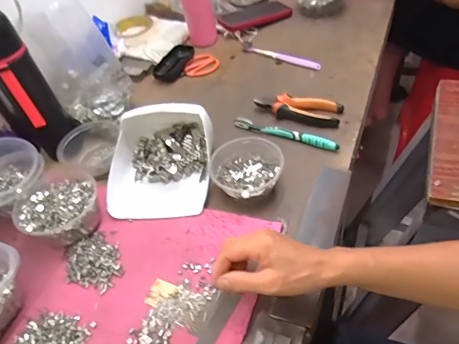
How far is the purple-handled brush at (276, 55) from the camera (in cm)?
81.9
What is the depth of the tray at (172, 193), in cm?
60.8
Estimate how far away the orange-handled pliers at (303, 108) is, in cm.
68.4
